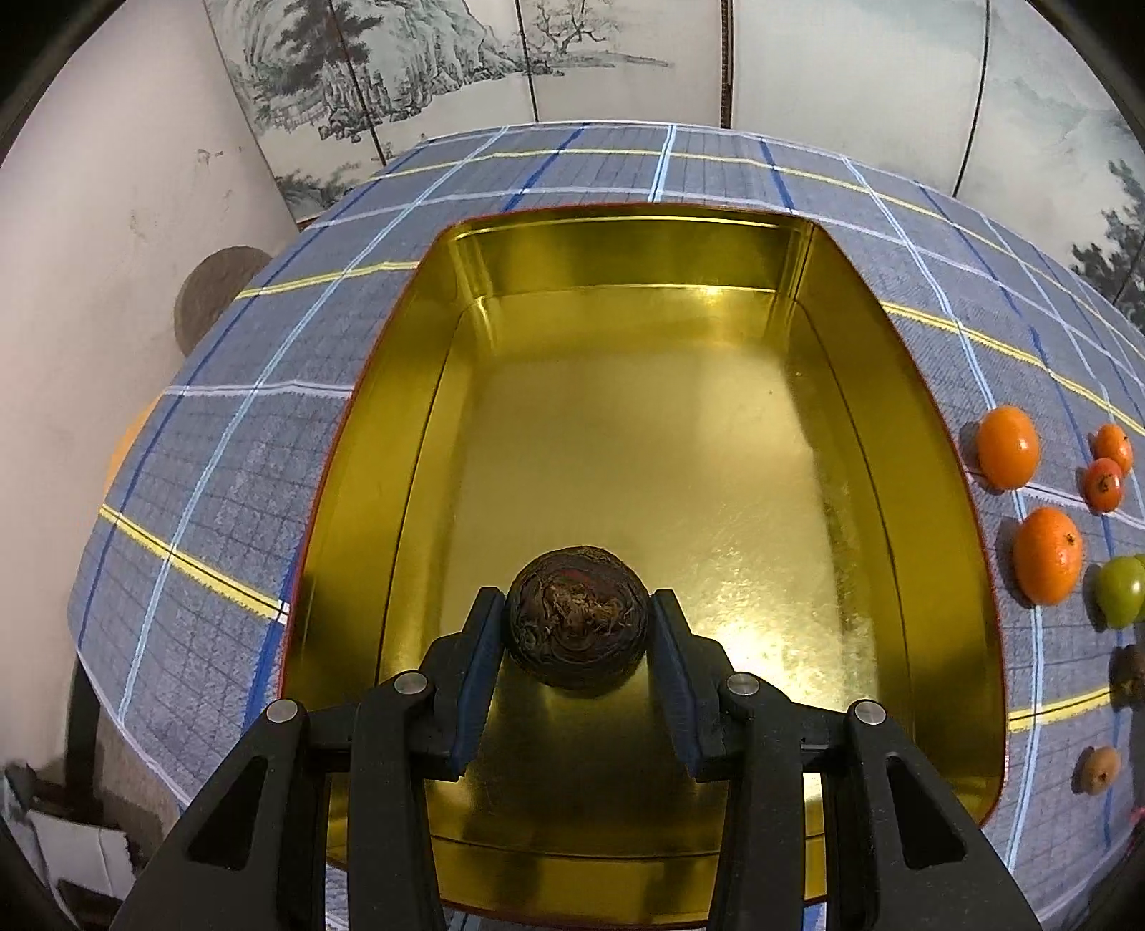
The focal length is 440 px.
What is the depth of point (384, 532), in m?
0.137
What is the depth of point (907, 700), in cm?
10.0
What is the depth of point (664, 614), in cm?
10.4
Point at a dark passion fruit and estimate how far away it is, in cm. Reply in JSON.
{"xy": [578, 609], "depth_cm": 10.3}
